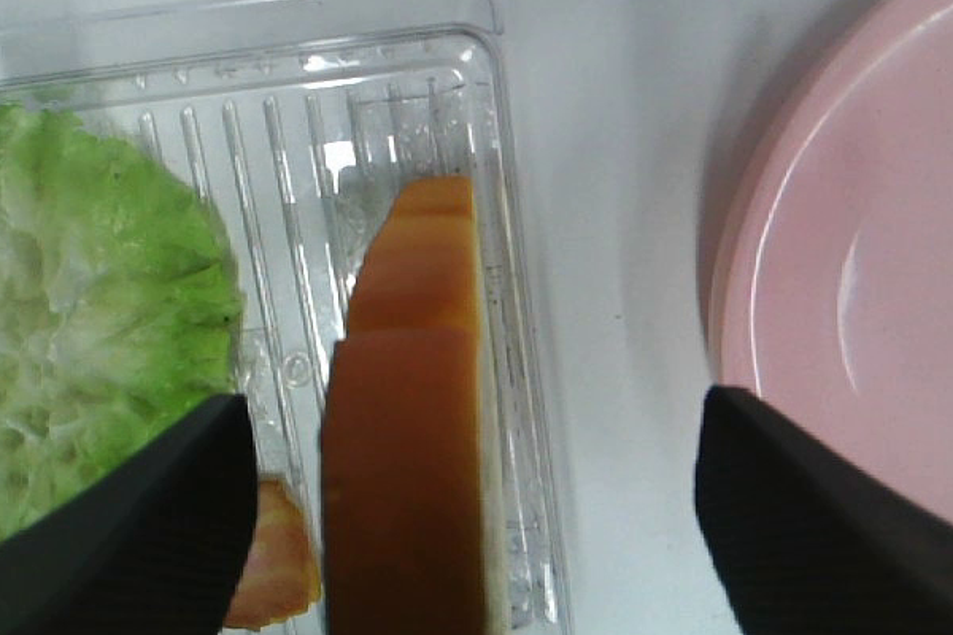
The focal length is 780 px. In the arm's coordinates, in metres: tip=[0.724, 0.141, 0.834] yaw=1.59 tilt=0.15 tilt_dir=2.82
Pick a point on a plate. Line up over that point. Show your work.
Plate: at (848, 310)
Where the gripper would land: (473, 445)
Gap right in the image ~ 0.111 m
Gap up in the image ~ -0.009 m (measured in the arm's xy plane; from this camera angle, the point appears above the landing spot)
Image right, in the arm's axes = (cos(yaw), sin(yaw)) = (cos(1.59), sin(1.59)) = (-0.019, 1.000)
Image up, in the arm's axes = (-sin(yaw), cos(yaw)) = (-1.000, -0.019)
Move = gap right * image right + gap up * image up = 0.111 * (-0.019, 1.000) + (-0.009) * (-1.000, -0.019) = (0.007, 0.111) m
New position = tip + move = (0.724, 0.141) + (0.007, 0.111) = (0.731, 0.252) m
Distance to move = sqrt(0.007**2 + 0.111**2) = 0.111 m
Lined up already (within 0.02 m)? 0.111 >= 0.02, so no
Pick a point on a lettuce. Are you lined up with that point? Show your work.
Lettuce: at (104, 294)
Where the gripper would land: (473, 445)
Gap right in the image ~ -0.092 m
Gap up in the image ~ -0.004 m
Image right, in the arm's axes = (cos(yaw), sin(yaw)) = (cos(1.59), sin(1.59)) = (-0.019, 1.000)
Image up, in the arm's axes = (-sin(yaw), cos(yaw)) = (-1.000, -0.019)
Move = gap right * image right + gap up * image up = -0.092 * (-0.019, 1.000) + (-0.004) * (-1.000, -0.019) = (0.006, -0.092) m
New position = tip + move = (0.724, 0.141) + (0.006, -0.092) = (0.730, 0.049) m
Distance to move = sqrt(0.006**2 + (-0.092)**2) = 0.092 m
Lined up (within 0.02 m)? 0.092 >= 0.02, so no
